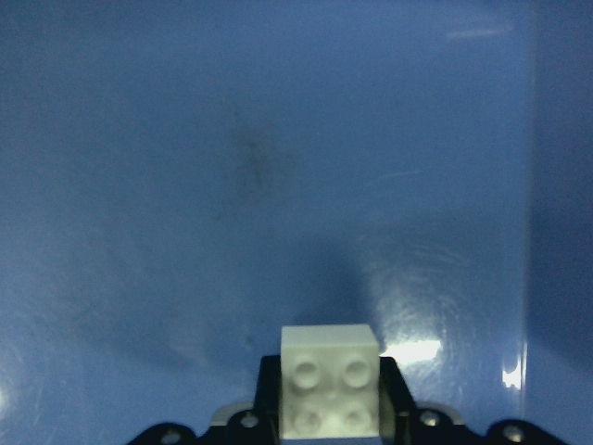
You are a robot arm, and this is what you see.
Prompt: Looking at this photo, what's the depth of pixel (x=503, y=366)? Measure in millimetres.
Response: Its depth is about 171mm.

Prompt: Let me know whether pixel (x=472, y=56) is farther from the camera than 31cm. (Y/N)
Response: N.

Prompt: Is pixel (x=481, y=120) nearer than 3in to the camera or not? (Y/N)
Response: N.

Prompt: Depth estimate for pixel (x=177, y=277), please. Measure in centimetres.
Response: Its depth is about 15.7cm.

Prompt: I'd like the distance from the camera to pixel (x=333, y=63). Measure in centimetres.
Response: The depth is 15.7cm.

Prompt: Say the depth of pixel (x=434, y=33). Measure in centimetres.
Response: It's about 15.9cm away.

